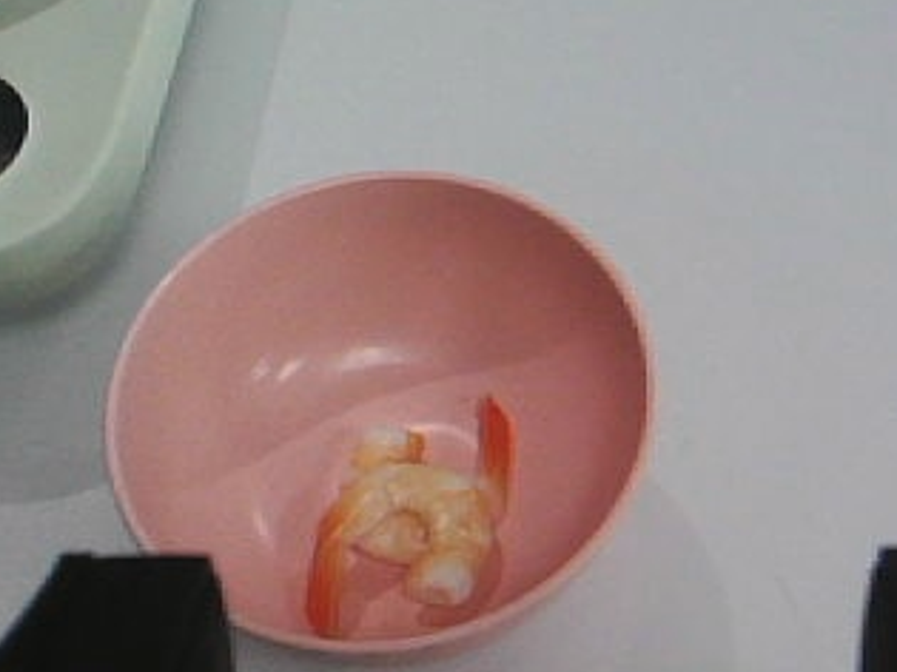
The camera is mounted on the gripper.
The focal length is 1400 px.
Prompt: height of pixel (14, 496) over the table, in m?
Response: approx. 0.000 metres

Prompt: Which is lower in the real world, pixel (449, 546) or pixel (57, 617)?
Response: pixel (449, 546)

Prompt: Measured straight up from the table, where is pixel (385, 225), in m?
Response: approx. 0.048 metres

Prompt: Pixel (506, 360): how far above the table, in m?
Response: approx. 0.020 metres

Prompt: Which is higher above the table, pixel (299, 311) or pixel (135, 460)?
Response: pixel (135, 460)

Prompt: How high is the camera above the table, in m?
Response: approx. 0.357 metres

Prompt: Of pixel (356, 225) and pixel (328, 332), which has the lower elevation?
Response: pixel (328, 332)

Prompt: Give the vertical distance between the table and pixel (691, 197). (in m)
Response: approx. 0.000 metres

